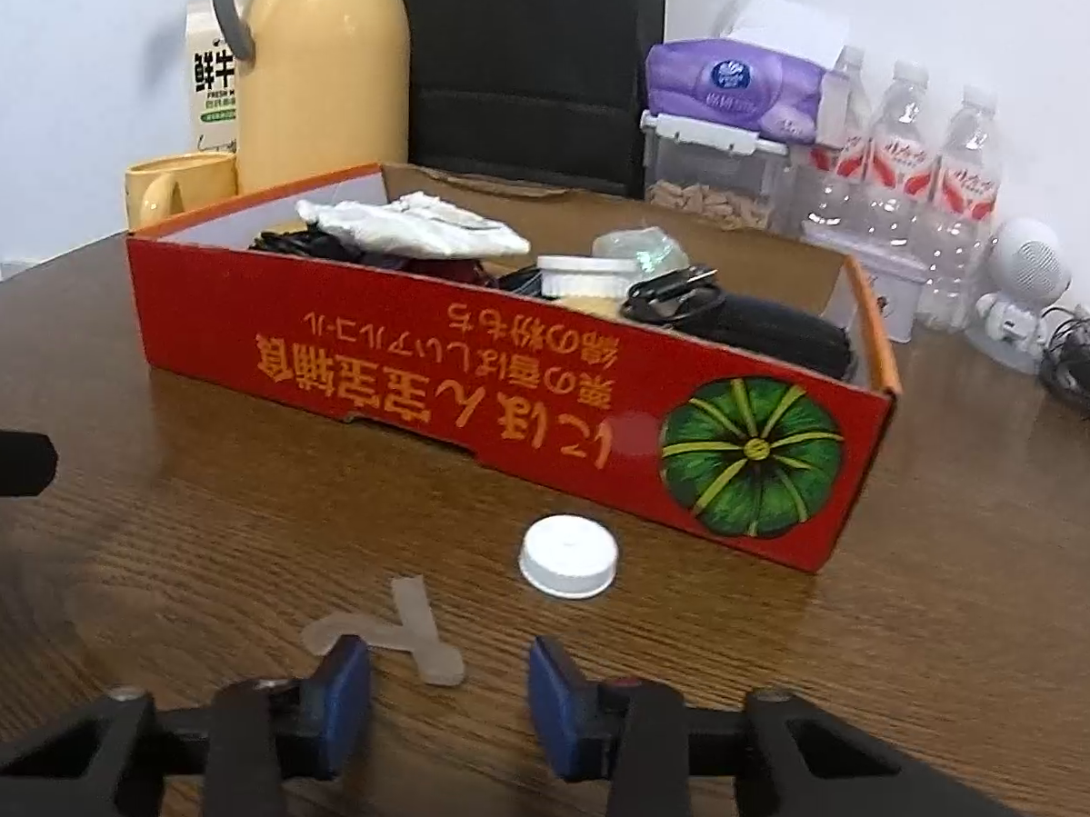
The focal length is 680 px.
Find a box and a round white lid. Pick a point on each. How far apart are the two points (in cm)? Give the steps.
Box: at (737, 448), depth ≈ 20.0 cm
Round white lid: at (571, 555), depth ≈ 20.4 cm
Gap across the image ≈ 6.3 cm
Depth gap = 20.4 − 20.0 = 0.4 cm
Total distance = √(gap across the image² + depth gap²) = √(6.3² + 0.4²) = 6.3 cm
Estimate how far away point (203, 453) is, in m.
0.260
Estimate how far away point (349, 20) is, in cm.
40.0
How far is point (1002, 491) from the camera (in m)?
0.266
